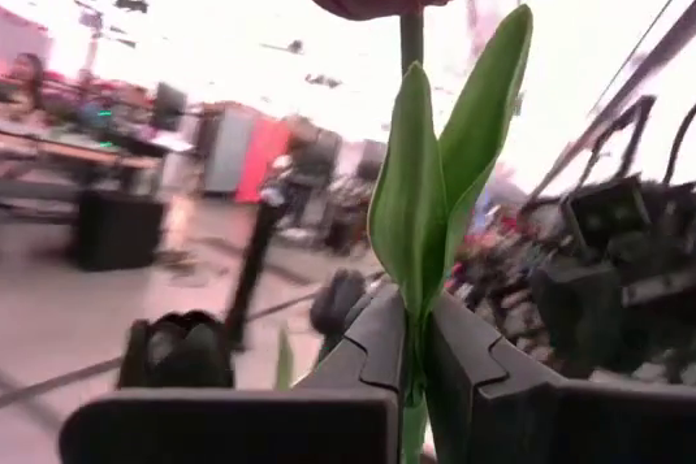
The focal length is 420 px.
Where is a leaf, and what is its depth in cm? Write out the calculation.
Location: (472, 137)
Opposite edges: (448, 120), (503, 144)
Size in the image = √((503 - 448)² + (144 - 120)²) = 60 px
Physical size ≈ 1.4 cm
Distance from the camera = focal length × physical size / size in the image = 420 × 1.4 / 60 = 9.8 cm
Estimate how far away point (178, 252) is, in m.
4.10
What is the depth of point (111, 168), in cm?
342.7
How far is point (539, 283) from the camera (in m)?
0.25
